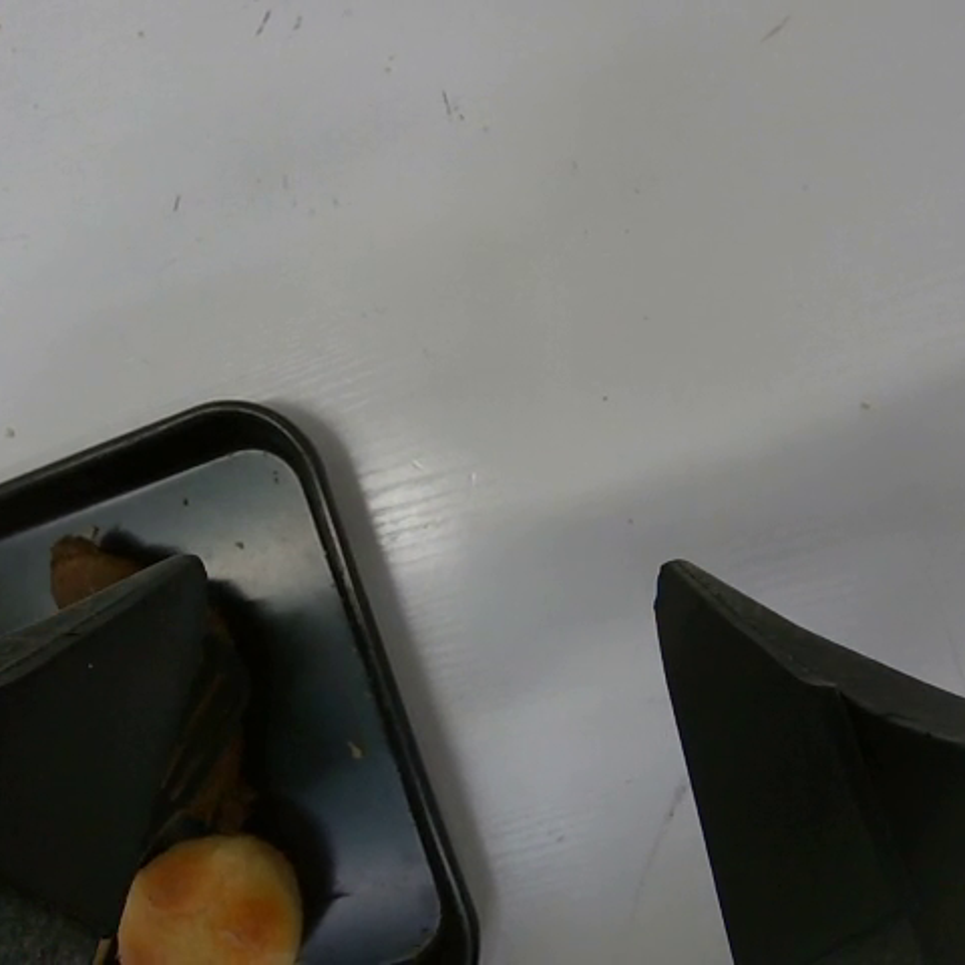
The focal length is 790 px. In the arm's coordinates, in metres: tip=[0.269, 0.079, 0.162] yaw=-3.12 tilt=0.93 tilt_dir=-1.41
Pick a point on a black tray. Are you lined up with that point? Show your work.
Black tray: at (220, 483)
Spot straight below the gripper: (518, 544)
Gap right in the picture: about -0.118 m
Gap up in the picture: about 0.024 m
Picture right, in the arm's axes = (cos(yaw), sin(yaw)) = (cos(-3.12), sin(-3.12)) = (-1.000, -0.022)
Picture up, in the arm's axes = (-sin(yaw), cos(yaw)) = (0.022, -1.000)
Move = gap right * picture right + gap up * picture up = -0.118 * (-1.000, -0.022) + 0.024 * (0.022, -1.000) = (0.119, -0.021) m
Goal = tip + move = (0.269, 0.079) + (0.119, -0.021) = (0.388, 0.058) m
Distance to move = sqrt(0.119^2 + (-0.021)^2) = 0.121 m
Lined up (within 0.02 m)? 0.121 >= 0.02, so no
